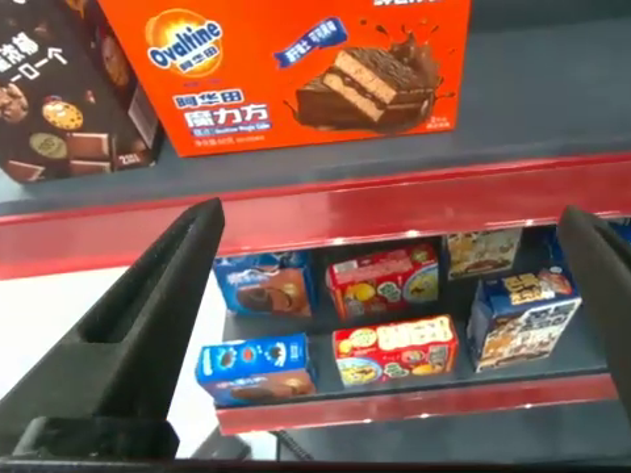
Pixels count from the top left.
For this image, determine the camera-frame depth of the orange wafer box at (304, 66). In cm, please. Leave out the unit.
21.9
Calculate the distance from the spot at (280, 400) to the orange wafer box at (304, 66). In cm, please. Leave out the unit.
44.2
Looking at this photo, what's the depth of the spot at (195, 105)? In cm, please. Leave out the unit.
23.7
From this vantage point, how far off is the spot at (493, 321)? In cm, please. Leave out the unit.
42.7
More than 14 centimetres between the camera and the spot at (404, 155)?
Yes
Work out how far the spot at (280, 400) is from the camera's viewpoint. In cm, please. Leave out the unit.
54.7
